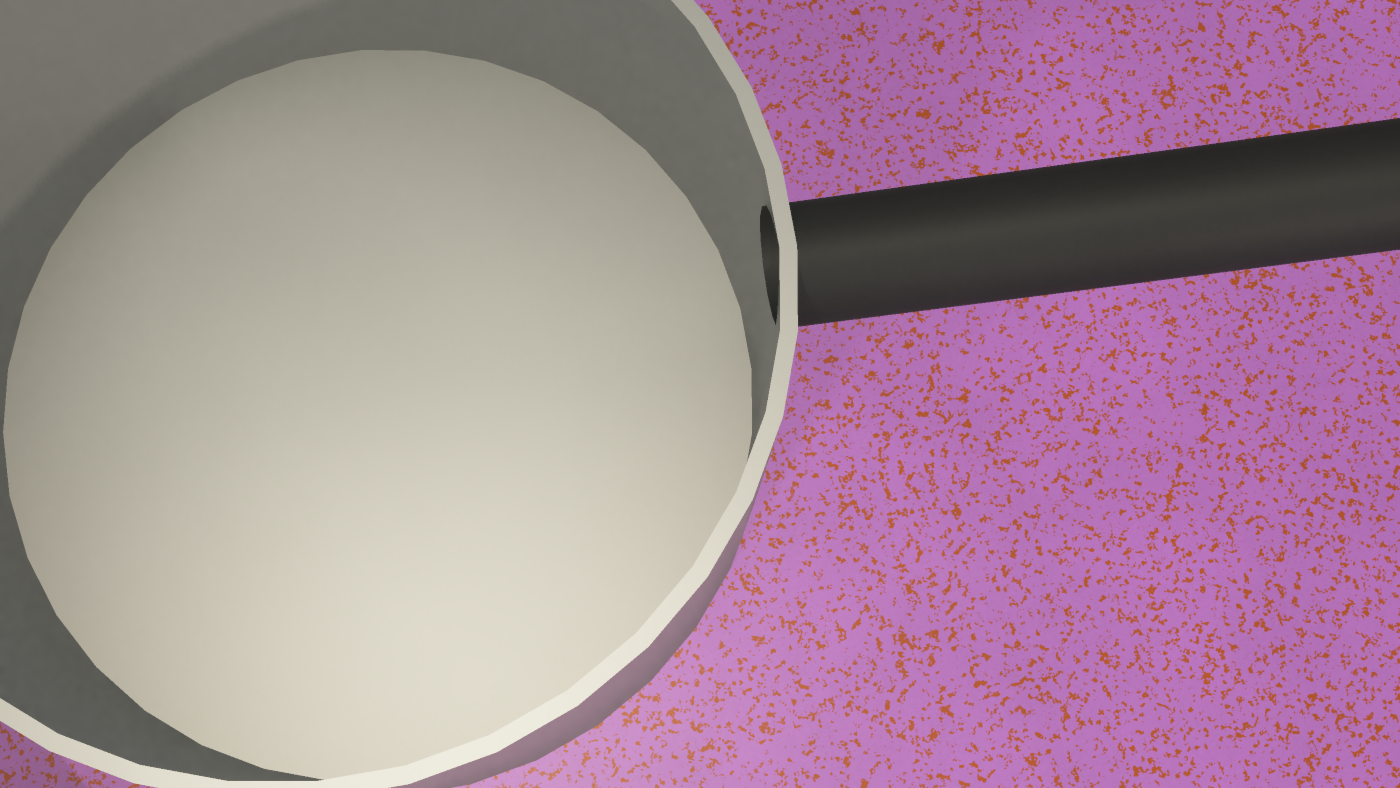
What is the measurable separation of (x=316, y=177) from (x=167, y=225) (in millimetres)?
34

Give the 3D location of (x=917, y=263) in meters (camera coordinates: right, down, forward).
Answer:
(0.036, -0.022, 0.342)

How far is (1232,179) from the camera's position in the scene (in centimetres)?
33.3

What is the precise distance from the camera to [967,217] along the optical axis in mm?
340

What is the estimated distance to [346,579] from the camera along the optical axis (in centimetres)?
42.4

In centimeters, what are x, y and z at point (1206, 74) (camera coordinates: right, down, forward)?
(11.2, -7.1, 45.2)

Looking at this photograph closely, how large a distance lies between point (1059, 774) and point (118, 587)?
19.9cm

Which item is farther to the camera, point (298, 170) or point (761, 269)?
point (298, 170)

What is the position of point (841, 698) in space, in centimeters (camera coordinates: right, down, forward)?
(2.9, 6.3, 42.3)

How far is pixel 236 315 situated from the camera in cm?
43.6

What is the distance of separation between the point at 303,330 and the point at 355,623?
6.4 centimetres

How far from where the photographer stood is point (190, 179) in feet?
1.45

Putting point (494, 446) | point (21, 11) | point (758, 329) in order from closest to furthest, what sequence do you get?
point (21, 11) → point (758, 329) → point (494, 446)

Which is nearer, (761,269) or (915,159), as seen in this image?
(761,269)

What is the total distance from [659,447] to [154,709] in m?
0.12

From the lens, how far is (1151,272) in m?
0.34

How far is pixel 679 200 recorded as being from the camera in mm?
441

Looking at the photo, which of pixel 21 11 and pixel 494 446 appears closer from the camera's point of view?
pixel 21 11

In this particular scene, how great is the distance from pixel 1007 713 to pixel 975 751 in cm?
1.0

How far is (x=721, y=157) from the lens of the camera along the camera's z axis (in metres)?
0.39

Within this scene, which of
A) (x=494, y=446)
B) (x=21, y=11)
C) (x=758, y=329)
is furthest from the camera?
(x=494, y=446)

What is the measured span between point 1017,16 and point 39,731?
258mm

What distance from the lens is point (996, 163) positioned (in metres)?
0.45
